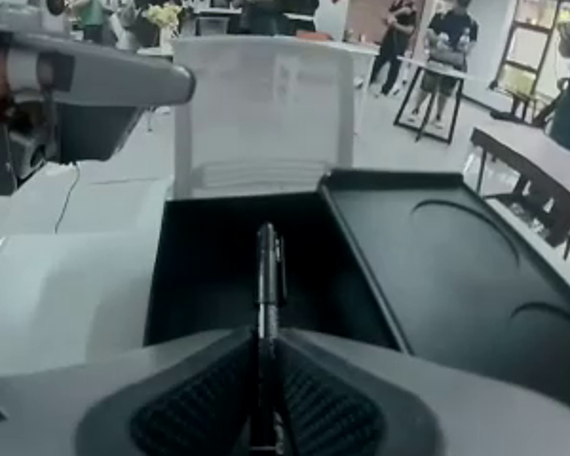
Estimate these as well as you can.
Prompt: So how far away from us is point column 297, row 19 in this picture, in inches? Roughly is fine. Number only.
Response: 143

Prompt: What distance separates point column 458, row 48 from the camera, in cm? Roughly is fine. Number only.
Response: 247

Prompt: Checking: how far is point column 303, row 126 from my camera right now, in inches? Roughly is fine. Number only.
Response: 27

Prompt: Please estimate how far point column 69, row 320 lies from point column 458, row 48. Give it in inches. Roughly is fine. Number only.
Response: 145

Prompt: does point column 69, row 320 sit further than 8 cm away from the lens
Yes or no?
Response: Yes

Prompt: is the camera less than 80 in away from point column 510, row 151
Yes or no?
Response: Yes

